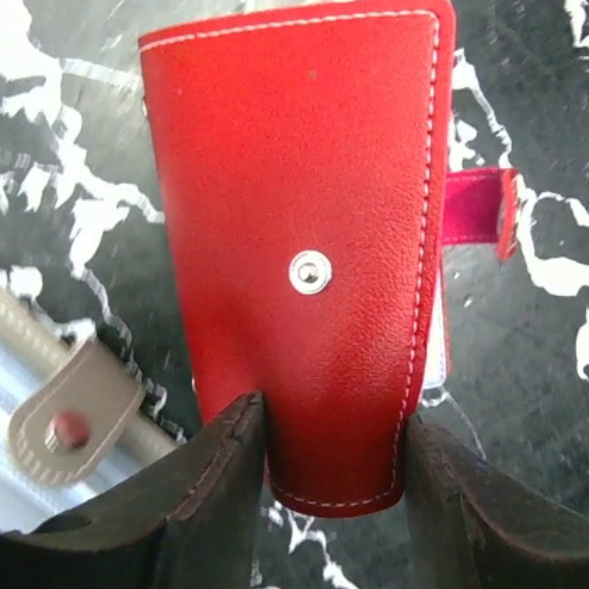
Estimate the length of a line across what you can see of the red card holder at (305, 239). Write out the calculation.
Actual size: about 8.1 cm
Edges: (177, 286), (513, 227)
Apparent size = sqrt((513 - 177)^2 + (286 - 227)^2) = 341 px
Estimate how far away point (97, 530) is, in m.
0.07
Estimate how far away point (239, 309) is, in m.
0.13
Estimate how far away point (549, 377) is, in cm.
20.5
